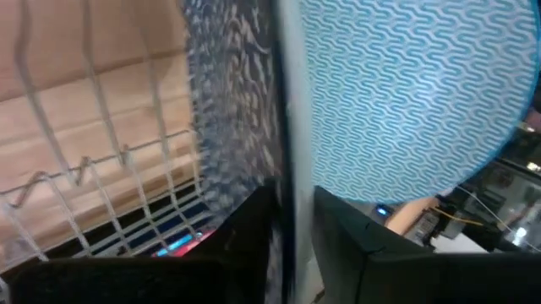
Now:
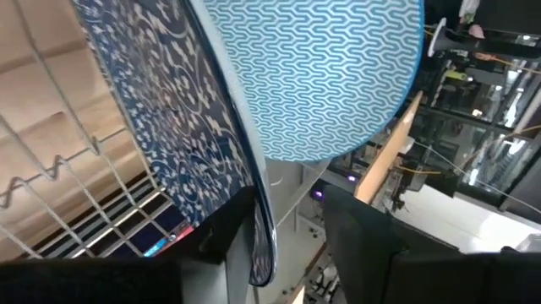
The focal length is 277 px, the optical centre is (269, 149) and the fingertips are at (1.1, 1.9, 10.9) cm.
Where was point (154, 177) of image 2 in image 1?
[200, 184]
